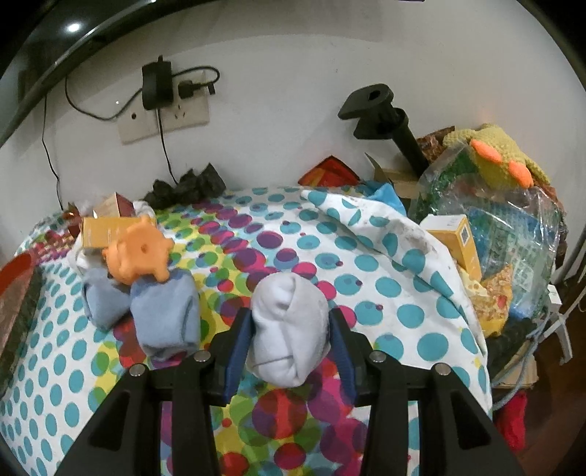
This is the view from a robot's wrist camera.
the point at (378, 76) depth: 0.232 metres
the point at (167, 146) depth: 0.294 metres
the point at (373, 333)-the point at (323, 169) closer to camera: The point at (373, 333)
